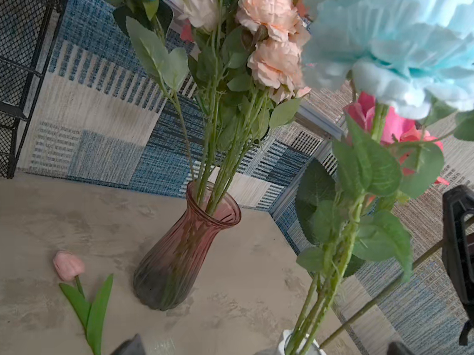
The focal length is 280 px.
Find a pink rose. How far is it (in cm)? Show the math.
Pixel: (265, 3)
Opposite edges: (238, 0), (296, 23)
Apparent size = sqrt((296 - 238)^2 + (23 - 0)^2) = 62 px
Real size ≈ 6.7 cm
Depth = focal length * real size / apparent size = 280 * 6.7 / 62 = 30.3 cm
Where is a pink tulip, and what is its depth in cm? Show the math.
Pixel: (68, 265)
Opposite edges: (58, 251), (75, 276)
Apparent size = sqrt((75 - 58)^2 + (276 - 251)^2) = 30 px
Real size ≈ 4.6 cm
Depth = focal length * real size / apparent size = 280 * 4.6 / 30 = 42.9 cm
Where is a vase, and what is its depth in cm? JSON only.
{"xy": [165, 275], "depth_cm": 46.3}
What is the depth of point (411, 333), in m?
0.744
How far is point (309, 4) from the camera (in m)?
0.131
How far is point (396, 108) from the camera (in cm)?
11.3
